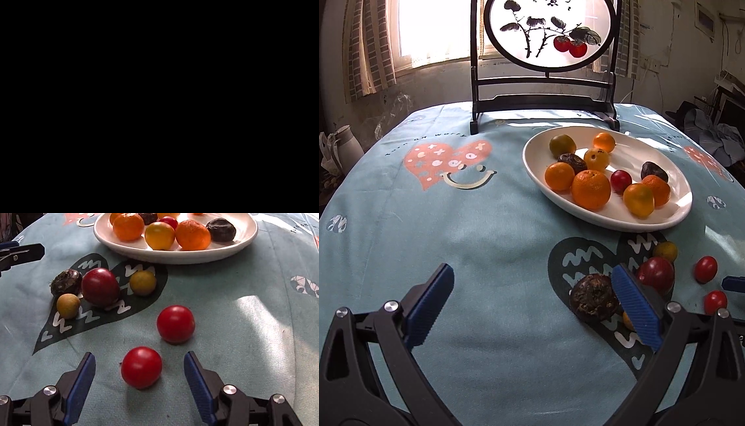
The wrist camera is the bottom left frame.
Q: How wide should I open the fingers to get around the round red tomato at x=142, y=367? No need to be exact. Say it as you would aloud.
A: Three centimetres.
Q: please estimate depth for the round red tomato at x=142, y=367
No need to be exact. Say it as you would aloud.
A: Eleven centimetres.
